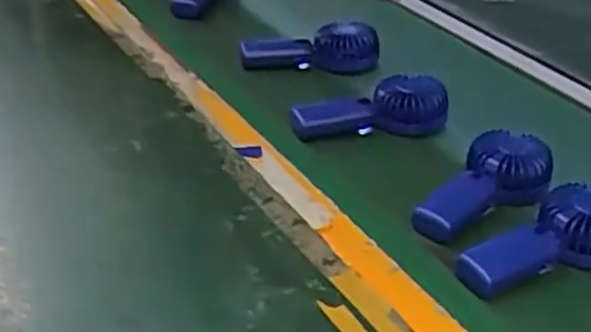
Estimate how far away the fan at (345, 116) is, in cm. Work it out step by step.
Edge pixels: (290, 111), (449, 104)
True size ≈ 18.0 cm
Size in the image = √((449 - 290)² + (111 - 104)²) = 159 px
Focal length ≈ 730 px
Depth = focal length × true size / size in the image = 730 × 18.0 / 159 = 82.6 cm
